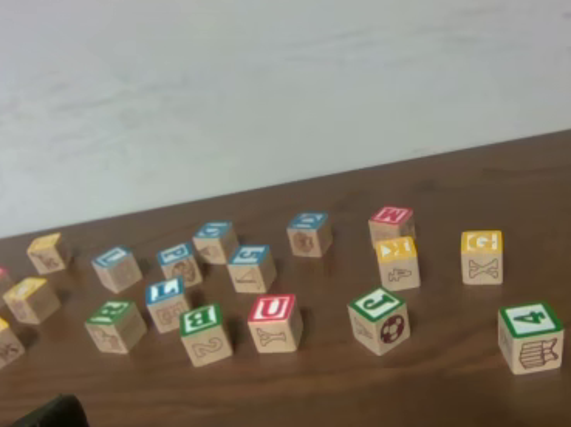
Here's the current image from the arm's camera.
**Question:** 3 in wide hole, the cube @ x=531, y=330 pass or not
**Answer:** yes

